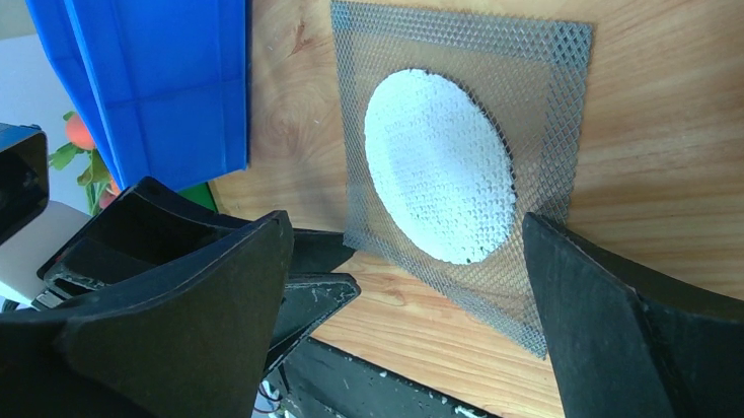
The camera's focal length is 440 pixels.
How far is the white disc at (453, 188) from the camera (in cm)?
18.1
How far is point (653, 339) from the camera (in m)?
0.073
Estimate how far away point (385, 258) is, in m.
0.233
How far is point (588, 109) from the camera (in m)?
0.123
